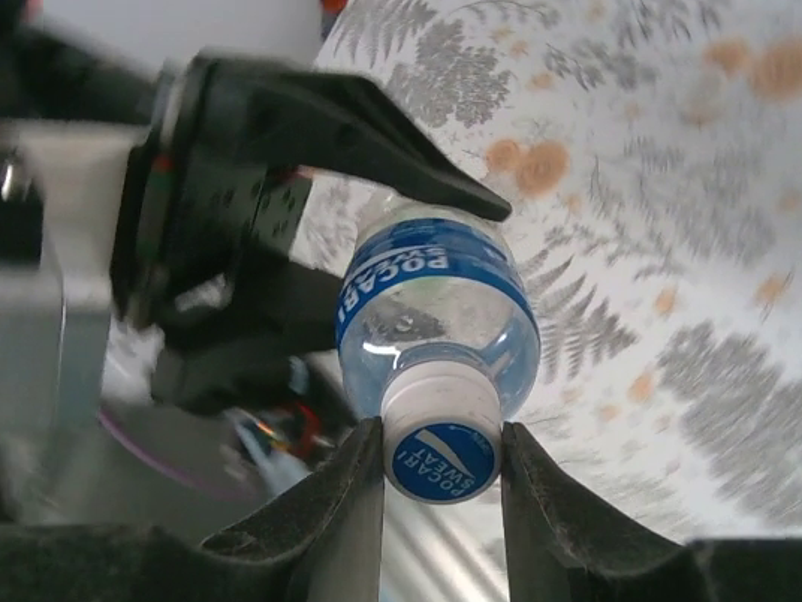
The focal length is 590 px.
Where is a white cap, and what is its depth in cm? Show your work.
Position in the image: (442, 403)
Endpoints: (383, 432), (500, 432)
Size in the image = 500 - 383 = 117 px
True size ≈ 2.7 cm
Distance from the camera = focal length × true size / size in the image = 590 × 2.7 / 117 = 13.6 cm
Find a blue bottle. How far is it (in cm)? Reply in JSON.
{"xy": [439, 336], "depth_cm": 16.3}
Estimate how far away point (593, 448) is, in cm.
39.7
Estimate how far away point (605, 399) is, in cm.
39.8
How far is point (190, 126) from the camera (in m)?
0.149
